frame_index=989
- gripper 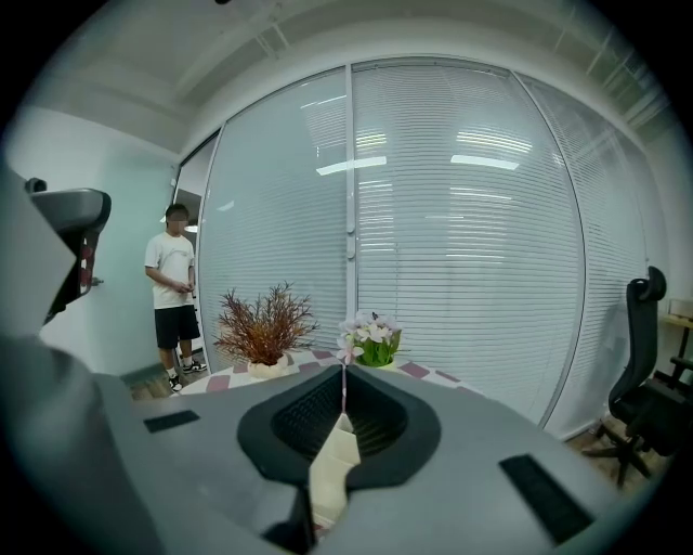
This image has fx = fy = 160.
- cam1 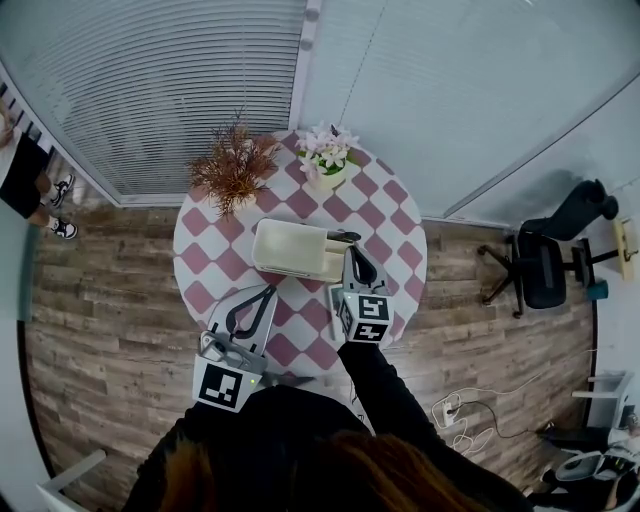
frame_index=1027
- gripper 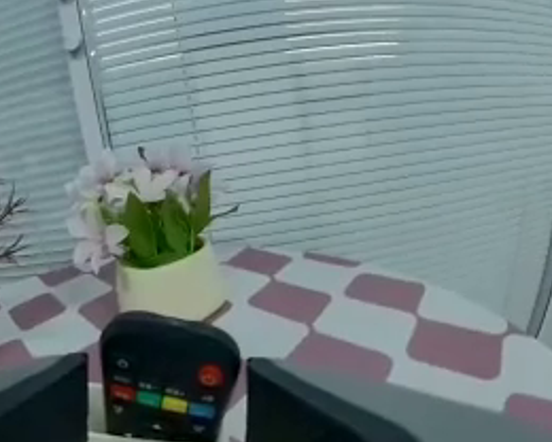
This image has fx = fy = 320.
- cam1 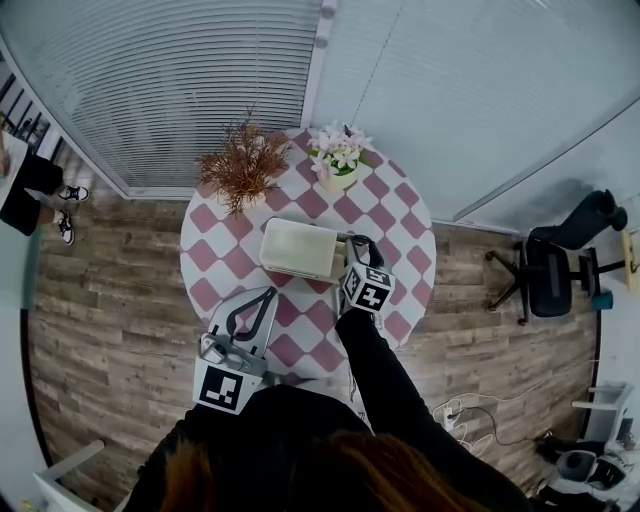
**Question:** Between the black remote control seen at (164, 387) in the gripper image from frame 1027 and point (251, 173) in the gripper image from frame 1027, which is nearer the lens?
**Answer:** The black remote control seen at (164, 387) in the gripper image from frame 1027 is nearer the lens.

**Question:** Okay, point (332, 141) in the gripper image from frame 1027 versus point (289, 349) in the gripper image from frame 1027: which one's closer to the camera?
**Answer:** Should be point (289, 349) in the gripper image from frame 1027.

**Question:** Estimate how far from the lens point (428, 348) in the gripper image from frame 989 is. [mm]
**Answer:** Looks like 567mm.

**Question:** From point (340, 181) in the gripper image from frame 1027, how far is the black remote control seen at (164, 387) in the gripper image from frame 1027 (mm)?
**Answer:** Just about 562mm.

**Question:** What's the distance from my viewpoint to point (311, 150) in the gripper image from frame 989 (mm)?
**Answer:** 694mm, roughly.

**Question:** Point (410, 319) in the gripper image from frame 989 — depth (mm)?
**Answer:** About 589mm.

